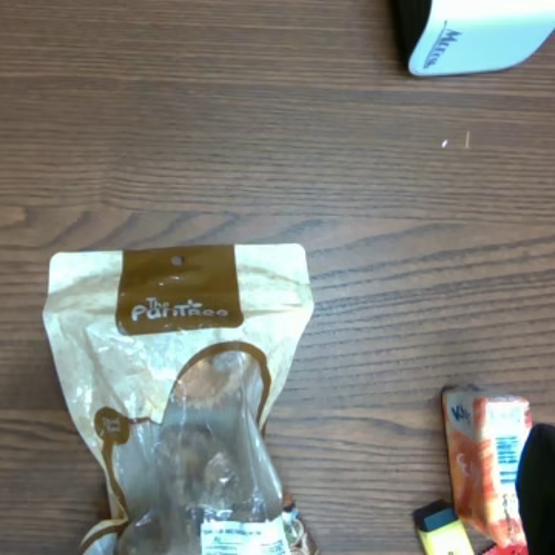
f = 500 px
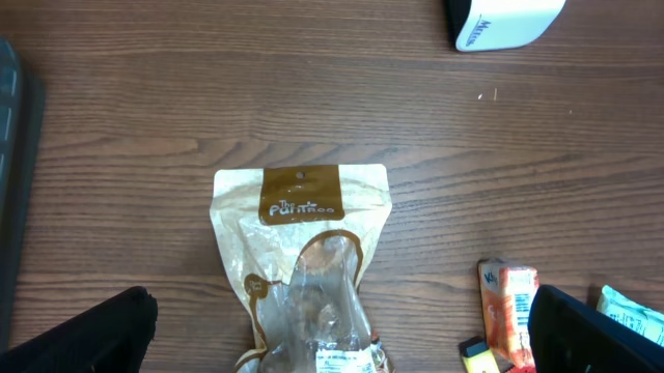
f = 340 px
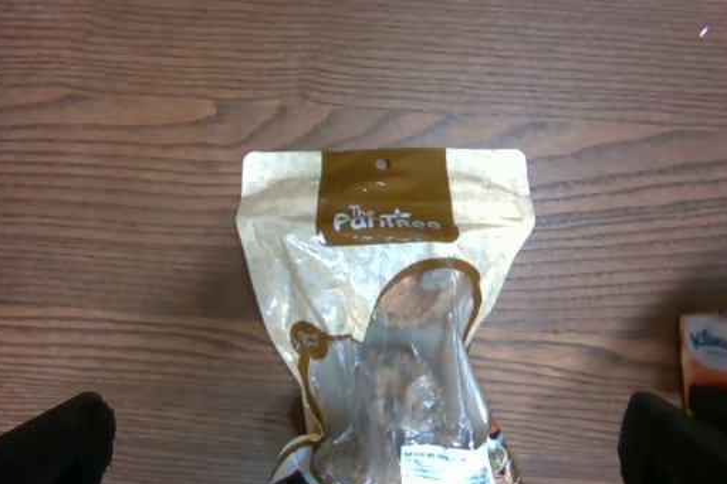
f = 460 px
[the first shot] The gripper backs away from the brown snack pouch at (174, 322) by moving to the right.
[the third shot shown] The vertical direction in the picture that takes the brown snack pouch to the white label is down.
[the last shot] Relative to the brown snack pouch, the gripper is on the left.
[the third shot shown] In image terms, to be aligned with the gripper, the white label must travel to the left.
